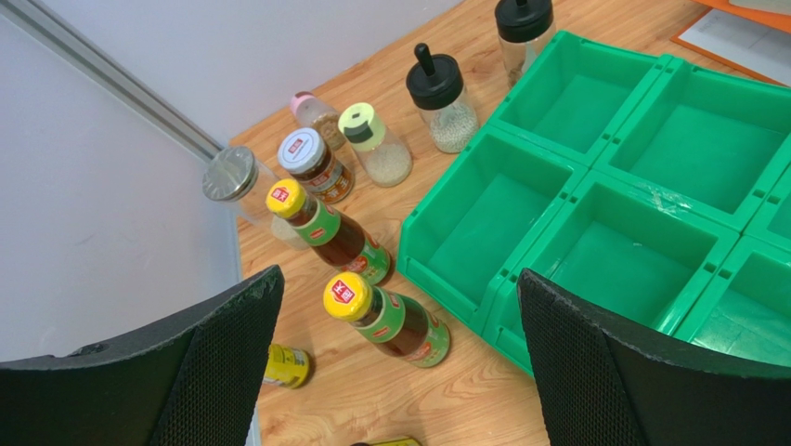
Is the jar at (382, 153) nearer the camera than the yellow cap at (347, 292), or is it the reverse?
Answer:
The yellow cap
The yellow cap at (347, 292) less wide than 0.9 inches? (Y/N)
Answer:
N
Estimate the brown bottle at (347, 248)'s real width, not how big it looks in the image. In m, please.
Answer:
0.044 metres
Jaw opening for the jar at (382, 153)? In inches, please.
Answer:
2.0 inches
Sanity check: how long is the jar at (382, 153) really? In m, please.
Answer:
0.115 metres
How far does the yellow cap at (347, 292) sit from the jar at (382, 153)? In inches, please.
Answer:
10.3 inches
